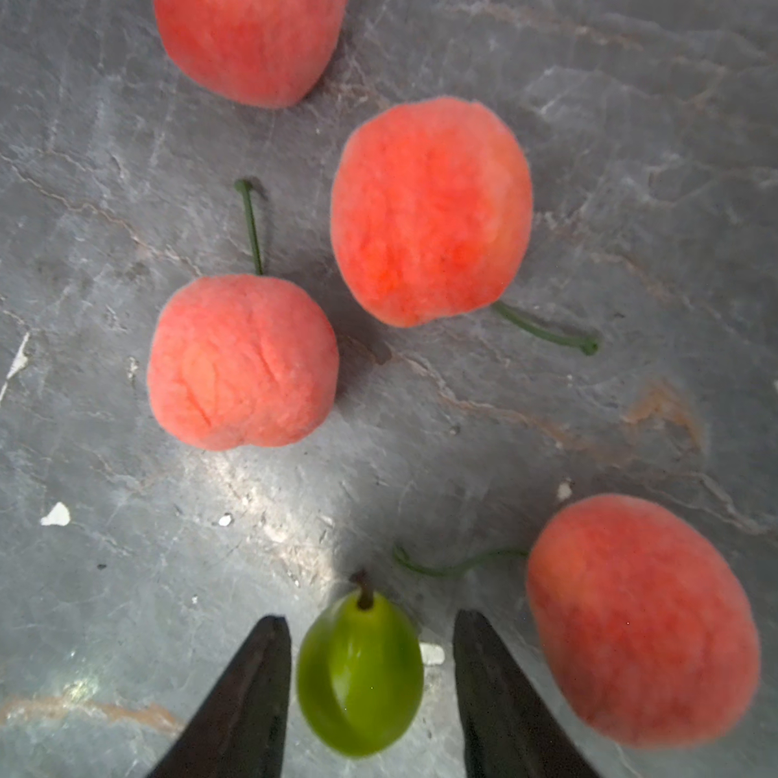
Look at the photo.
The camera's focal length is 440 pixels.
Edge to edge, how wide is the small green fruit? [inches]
1
